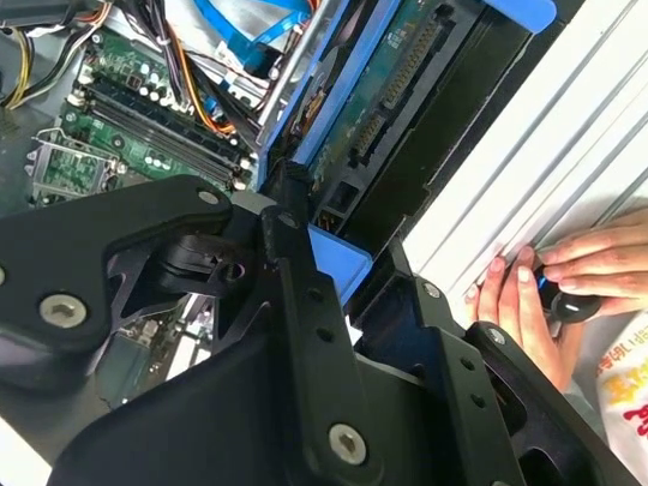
Input: What's the z-distance of the spot at pixel 400,393 from the camera?
Output: About 0.086 m.
Input: Estimate how far from the lens the spot at pixel 298,6 is.
Output: About 0.282 m.
Input: Can you tell me whether the spot at pixel 5,213 or the spot at pixel 215,192 is closer to the camera?
Output: The spot at pixel 215,192.
